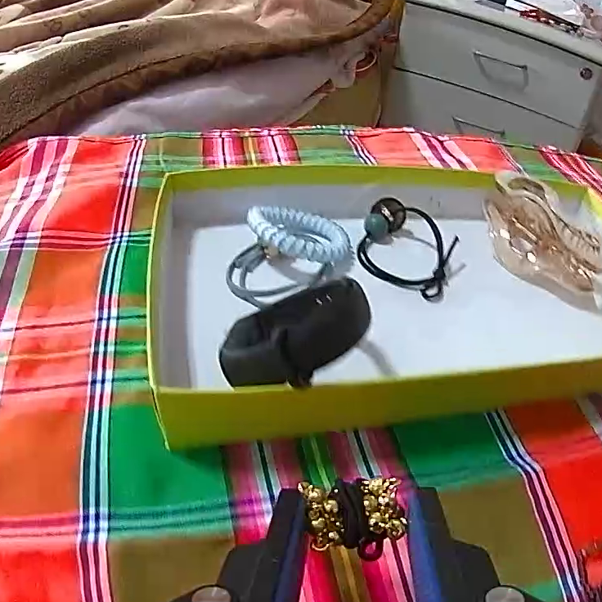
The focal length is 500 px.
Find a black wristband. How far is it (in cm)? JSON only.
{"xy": [301, 333], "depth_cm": 15.3}
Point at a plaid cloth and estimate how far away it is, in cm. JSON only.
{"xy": [19, 491], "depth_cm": 14.6}
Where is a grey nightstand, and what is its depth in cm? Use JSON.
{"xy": [473, 67], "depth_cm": 77.2}
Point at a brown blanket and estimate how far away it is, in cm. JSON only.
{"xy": [196, 23], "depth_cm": 50.8}
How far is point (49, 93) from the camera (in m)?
0.373
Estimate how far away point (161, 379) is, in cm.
16.9
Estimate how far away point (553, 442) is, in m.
0.202
